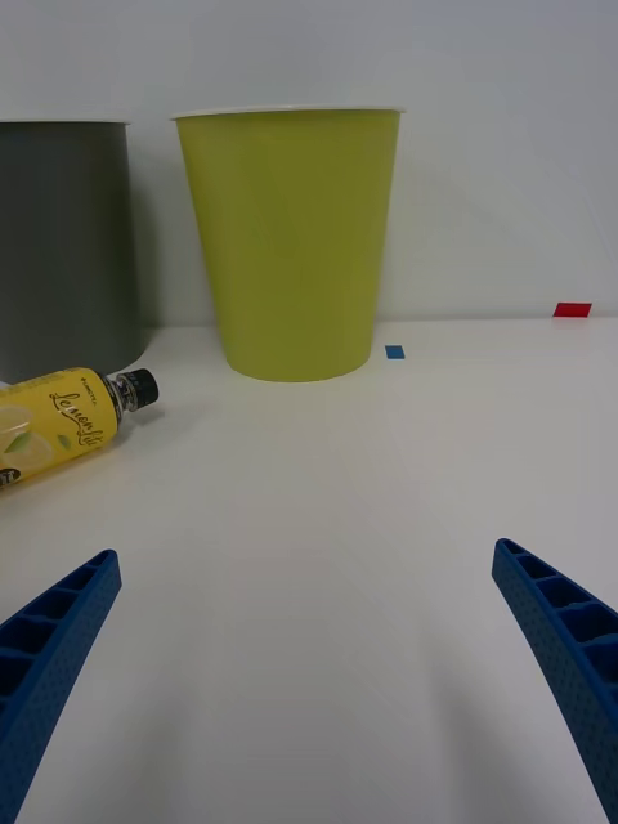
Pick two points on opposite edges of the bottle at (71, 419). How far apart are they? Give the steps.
Physical size ~ 6.1 cm
Opposite edges: (54, 373), (84, 452)
Apparent size = sqrt((84 - 54)**2 + (452 - 373)**2) = 85 px
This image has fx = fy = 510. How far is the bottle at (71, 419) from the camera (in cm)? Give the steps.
Distance from the camera = focal length * physical size / apparent size = 510 * 6.1 / 85 = 36.6 cm
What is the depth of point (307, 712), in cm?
21.0
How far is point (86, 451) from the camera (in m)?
0.372
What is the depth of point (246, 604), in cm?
26.0
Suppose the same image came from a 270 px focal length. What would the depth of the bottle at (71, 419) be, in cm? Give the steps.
Distance from the camera = focal length * physical size / apparent size = 270 * 6.1 / 85 = 19.4 cm
